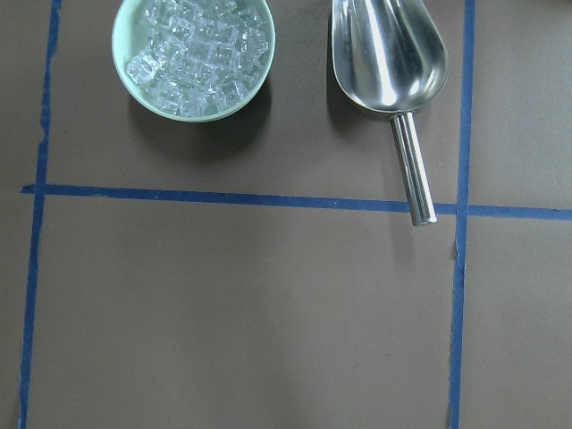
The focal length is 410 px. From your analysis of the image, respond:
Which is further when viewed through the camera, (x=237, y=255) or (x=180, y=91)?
(x=237, y=255)

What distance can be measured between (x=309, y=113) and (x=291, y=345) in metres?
0.218

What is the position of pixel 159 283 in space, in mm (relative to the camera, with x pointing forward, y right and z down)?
(389, -120, 67)

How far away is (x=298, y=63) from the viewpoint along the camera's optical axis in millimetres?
394

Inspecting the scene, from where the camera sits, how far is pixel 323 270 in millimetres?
386

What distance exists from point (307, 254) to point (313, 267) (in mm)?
14

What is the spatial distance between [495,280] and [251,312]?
0.750ft

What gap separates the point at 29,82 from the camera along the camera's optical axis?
1.309 ft

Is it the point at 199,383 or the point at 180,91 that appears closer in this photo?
the point at 180,91

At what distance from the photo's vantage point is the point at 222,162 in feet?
1.287

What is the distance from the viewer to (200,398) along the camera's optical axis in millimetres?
384

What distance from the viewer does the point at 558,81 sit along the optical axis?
388 millimetres

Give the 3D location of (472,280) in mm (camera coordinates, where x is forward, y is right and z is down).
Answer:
(383, 172, 62)

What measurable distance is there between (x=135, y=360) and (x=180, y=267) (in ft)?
0.316

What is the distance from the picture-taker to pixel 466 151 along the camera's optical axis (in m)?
0.388

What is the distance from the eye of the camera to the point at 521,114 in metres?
0.388

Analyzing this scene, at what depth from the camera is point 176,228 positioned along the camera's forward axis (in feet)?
1.282

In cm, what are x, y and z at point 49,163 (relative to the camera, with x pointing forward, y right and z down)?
(39.6, -22.8, -4.8)

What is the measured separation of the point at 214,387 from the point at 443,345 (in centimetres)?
21.6

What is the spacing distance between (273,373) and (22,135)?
33.0 centimetres
